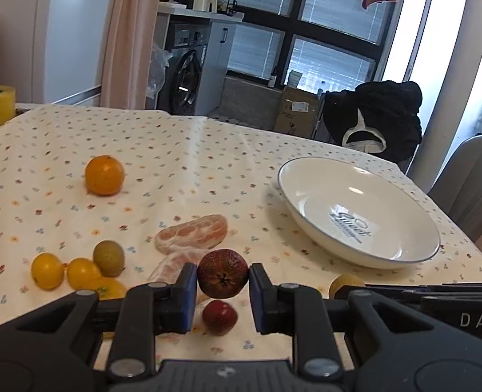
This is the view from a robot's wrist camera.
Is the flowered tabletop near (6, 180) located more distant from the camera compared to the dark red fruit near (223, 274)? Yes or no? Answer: Yes.
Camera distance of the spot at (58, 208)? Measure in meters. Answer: It's 0.275 meters away.
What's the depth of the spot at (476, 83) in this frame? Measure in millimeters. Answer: Roughly 1044 millimeters.
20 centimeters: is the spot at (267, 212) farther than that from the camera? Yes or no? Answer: Yes.
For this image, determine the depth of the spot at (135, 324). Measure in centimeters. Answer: I'd estimate 7.6 centimeters.
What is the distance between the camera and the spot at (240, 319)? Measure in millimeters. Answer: Roughly 230 millimeters.
